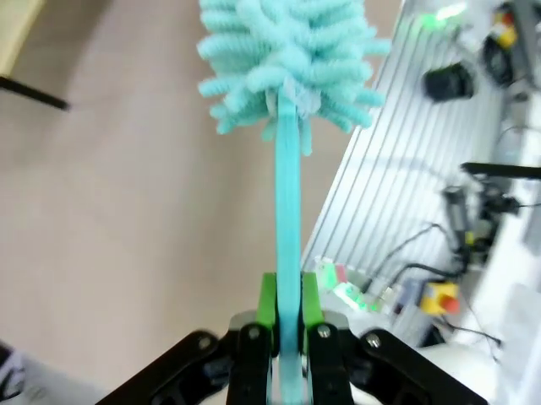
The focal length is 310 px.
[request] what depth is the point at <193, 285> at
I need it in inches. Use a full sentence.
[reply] In camera coordinates, the point at <193, 285> has a depth of 15.9 inches.
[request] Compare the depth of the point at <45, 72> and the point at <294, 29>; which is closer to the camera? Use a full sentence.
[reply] Depth-wise, of the point at <45, 72> and the point at <294, 29>, the nearer is the point at <294, 29>.
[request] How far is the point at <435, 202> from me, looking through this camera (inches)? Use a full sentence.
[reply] The z-distance from the camera to the point at <435, 202> is 25.7 inches.
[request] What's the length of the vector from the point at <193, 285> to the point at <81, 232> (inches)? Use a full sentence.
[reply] From the point at <193, 285> to the point at <81, 232> it is 6.8 inches.
